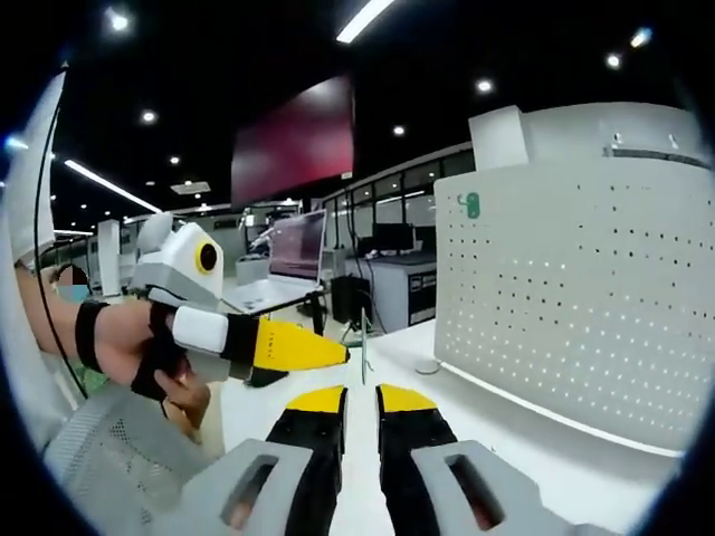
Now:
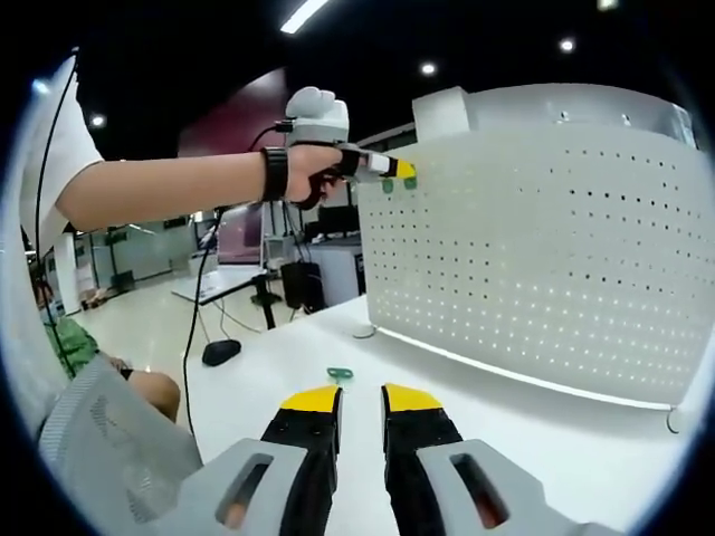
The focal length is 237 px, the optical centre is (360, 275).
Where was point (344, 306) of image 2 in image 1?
[405, 334]
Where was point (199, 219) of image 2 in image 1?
[250, 223]
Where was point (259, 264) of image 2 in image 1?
[316, 279]
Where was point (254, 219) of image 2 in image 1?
[313, 231]
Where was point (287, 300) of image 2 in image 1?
[334, 314]
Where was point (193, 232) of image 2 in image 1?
[243, 236]
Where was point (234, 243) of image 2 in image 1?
[289, 254]
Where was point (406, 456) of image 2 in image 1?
on the gripper
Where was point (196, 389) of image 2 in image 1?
[232, 410]
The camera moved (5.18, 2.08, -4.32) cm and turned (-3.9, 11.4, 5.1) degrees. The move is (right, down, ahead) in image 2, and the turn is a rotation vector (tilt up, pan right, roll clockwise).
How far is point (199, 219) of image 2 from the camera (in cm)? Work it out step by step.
Match in image 1: (250, 223)
Lens distortion: too large to triangulate
Estimated depth ≈ 448.0 cm
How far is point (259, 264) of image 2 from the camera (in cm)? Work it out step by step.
Match in image 1: (316, 279)
Lens distortion: small
Corrected for the turn = (316, 279) rotated by (3.9, -11.4, -5.1) degrees = (264, 269)
Parallax in x = 264 - 259 = 5 px, too small to triangulate
Estimated depth ≈ 71.0 cm
